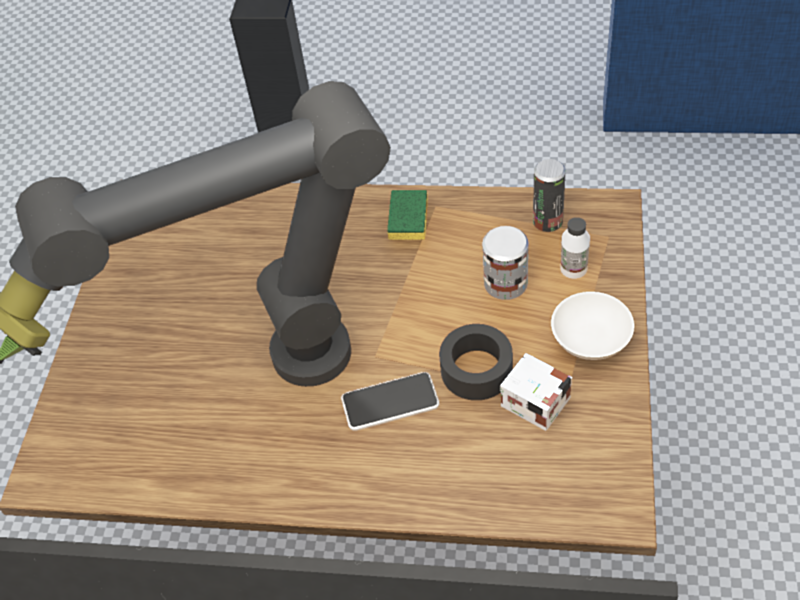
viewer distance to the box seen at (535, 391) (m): 1.59
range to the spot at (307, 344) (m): 1.63
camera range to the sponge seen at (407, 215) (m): 1.89
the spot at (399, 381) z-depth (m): 1.69
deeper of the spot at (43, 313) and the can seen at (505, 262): spot at (43, 313)
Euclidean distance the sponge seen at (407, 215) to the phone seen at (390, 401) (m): 0.38
